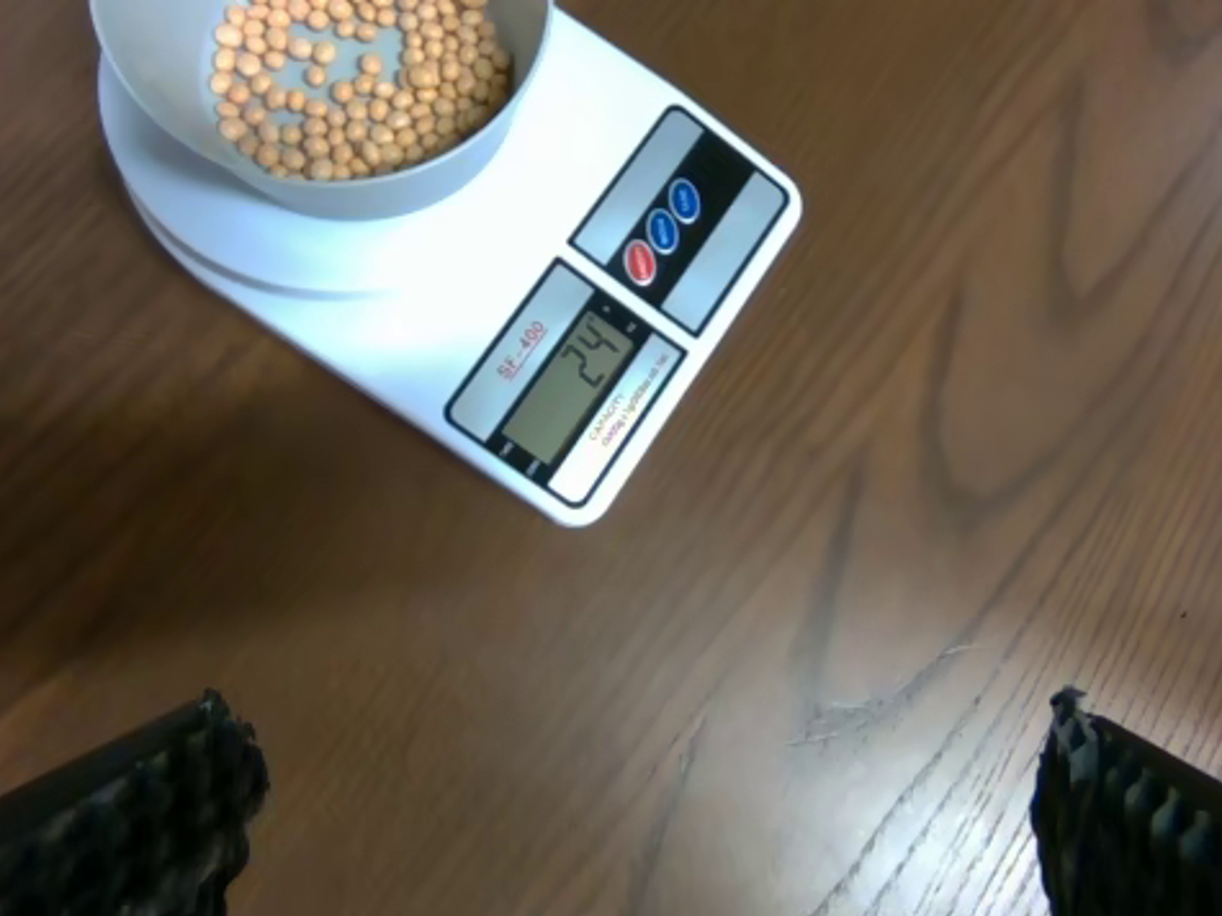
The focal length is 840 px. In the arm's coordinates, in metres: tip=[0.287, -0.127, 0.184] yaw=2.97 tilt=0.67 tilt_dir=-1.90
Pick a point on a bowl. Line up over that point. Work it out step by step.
Bowl: at (315, 91)
Where the gripper would land: (579, 681)
Offset right in the image ≈ -0.088 m
Offset up in the image ≈ 0.176 m
Image right, in the arm's axes = (cos(yaw), sin(yaw)) = (cos(2.97), sin(2.97)) = (-0.985, 0.171)
Image up, in the arm's axes = (-sin(yaw), cos(yaw)) = (-0.171, -0.985)
Move = offset right × image right + offset up × image up = -0.088 × (-0.985, 0.171) + 0.176 × (-0.171, -0.985) = (0.057, -0.188) m
Target = tip + move = (0.287, -0.127) + (0.057, -0.188) = (0.344, -0.315) m
Length of the move = √(0.057² + (-0.188)²) = 0.196 m
Already lined up (within 0.02 m)? 0.196 ≥ 0.02, so no
